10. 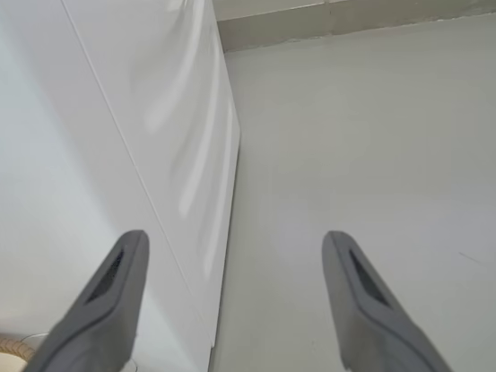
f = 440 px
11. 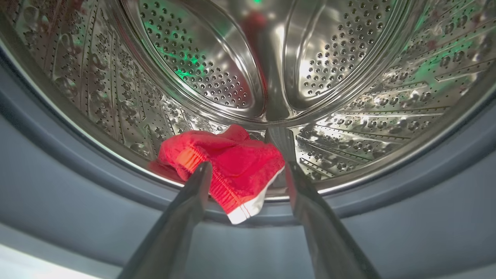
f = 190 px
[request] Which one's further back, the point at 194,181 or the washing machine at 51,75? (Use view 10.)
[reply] the point at 194,181
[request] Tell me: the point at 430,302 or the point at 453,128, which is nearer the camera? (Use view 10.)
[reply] the point at 430,302
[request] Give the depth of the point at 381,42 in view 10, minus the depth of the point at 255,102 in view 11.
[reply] 370 mm
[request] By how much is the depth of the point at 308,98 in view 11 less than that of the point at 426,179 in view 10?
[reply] 147 mm
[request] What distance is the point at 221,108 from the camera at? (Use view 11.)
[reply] 388 mm
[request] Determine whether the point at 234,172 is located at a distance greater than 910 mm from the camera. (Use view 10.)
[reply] nope
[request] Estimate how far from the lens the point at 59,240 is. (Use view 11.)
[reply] 127 mm
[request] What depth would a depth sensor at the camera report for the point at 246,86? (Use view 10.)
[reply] 745 mm
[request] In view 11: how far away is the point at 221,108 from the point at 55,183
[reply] 287 mm
